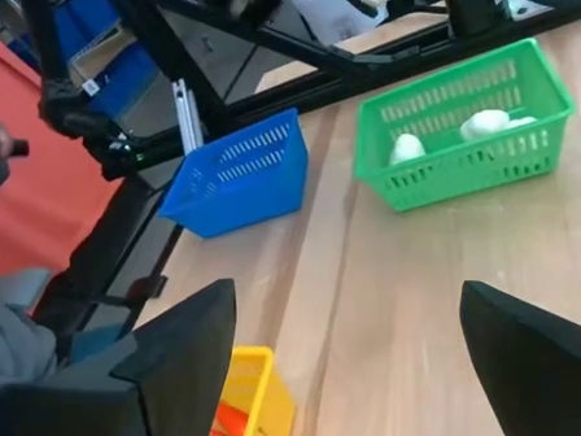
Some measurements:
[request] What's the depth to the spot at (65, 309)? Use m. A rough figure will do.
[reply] roughly 2.18 m
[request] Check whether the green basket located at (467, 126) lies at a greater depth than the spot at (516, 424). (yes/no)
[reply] yes
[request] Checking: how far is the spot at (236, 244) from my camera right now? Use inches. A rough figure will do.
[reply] roughly 17 in
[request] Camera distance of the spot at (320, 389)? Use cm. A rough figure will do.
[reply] roughly 28 cm
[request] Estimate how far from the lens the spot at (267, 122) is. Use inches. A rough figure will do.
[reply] roughly 19 in
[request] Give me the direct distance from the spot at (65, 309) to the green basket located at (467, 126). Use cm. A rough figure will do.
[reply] roughly 232 cm
